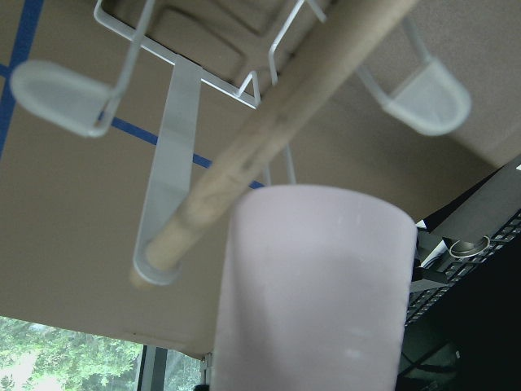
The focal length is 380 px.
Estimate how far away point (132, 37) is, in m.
0.249
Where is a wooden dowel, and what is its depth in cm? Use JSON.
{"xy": [339, 44], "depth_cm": 8.8}
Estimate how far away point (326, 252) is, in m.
0.106
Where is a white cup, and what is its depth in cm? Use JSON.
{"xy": [319, 261], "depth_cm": 10.5}
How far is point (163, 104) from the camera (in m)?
0.293
